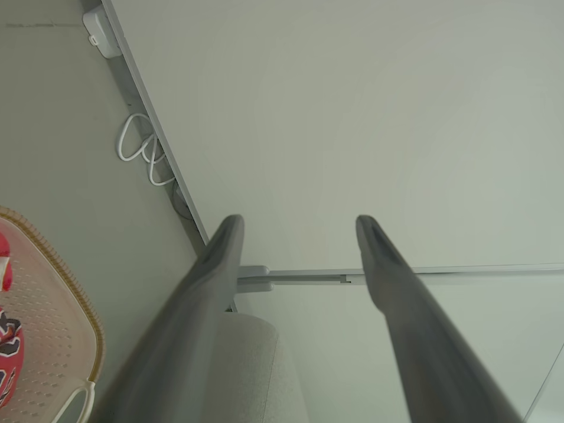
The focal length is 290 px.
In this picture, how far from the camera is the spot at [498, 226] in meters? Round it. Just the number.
0.72

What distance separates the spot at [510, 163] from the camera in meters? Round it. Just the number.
0.62

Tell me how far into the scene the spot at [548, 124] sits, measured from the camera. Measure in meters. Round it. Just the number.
0.55

